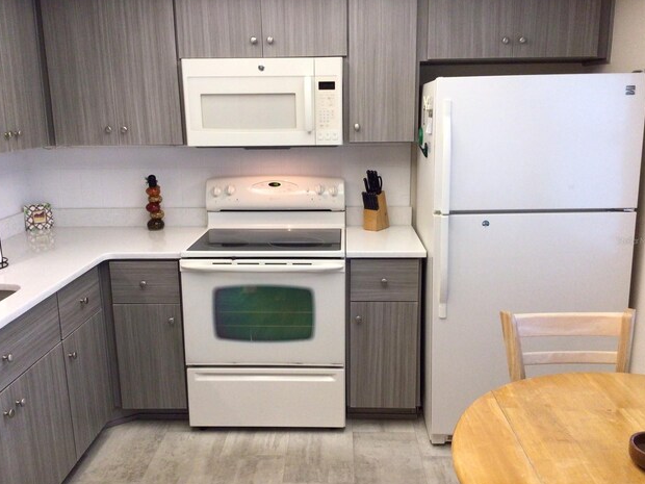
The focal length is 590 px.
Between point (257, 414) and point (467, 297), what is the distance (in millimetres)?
1125

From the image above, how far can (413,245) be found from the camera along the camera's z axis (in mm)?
2728

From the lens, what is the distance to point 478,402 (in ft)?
4.95

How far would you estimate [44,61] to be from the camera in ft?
9.02

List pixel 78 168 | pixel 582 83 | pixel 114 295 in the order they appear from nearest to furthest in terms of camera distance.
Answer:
pixel 582 83 → pixel 114 295 → pixel 78 168

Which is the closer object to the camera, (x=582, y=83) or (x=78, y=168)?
(x=582, y=83)

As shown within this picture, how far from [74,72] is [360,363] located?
1915 millimetres

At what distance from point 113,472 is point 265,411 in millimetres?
698

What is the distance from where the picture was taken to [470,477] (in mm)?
1200

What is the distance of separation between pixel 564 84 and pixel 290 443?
194 cm

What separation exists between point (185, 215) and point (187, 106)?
701mm

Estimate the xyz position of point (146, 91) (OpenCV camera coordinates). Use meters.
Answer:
(-0.83, -0.71, 2.77)

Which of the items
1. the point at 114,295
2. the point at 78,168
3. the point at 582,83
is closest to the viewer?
the point at 582,83

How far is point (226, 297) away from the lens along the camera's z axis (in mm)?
2666

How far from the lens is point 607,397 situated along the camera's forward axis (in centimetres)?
150

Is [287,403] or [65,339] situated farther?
[287,403]

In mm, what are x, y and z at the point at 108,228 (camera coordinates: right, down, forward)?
(-1167, -74, 3205)

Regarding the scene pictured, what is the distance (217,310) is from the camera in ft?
8.79

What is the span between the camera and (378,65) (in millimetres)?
2708

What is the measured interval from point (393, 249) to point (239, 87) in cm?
103

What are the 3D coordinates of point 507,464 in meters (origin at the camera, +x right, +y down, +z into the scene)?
(0.39, 0.47, 1.24)

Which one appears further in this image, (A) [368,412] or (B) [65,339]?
(A) [368,412]

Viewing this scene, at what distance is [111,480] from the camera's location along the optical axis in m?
2.46
